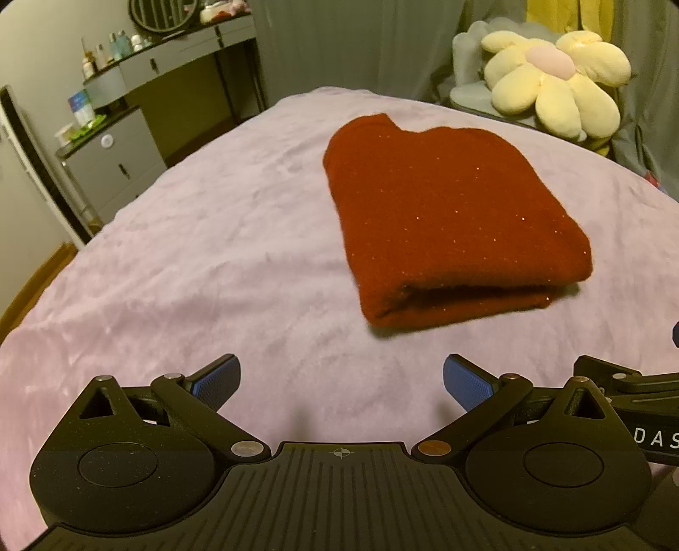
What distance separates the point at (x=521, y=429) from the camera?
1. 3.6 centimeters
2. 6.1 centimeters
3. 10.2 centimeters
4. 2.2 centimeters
2
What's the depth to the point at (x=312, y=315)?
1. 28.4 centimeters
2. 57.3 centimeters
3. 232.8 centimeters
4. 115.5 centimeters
1
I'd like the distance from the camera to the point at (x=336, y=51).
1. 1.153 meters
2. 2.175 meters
1
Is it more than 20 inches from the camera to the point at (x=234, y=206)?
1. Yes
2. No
2
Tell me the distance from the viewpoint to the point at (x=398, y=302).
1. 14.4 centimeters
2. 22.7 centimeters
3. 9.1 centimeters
2
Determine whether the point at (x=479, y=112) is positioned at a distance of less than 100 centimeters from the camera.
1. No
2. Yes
2
